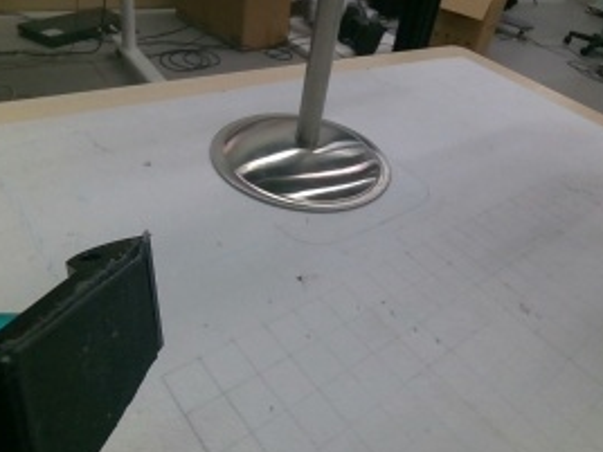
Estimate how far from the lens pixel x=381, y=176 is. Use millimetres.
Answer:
Looks like 403 millimetres.
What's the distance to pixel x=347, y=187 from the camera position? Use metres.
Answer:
I'd say 0.380 metres.
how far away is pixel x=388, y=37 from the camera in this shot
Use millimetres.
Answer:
Roughly 2417 millimetres from the viewpoint.
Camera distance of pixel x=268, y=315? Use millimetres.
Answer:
276 millimetres, roughly.
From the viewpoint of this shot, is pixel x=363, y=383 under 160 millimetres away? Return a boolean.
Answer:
false
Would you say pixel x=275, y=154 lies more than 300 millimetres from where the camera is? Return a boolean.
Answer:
true
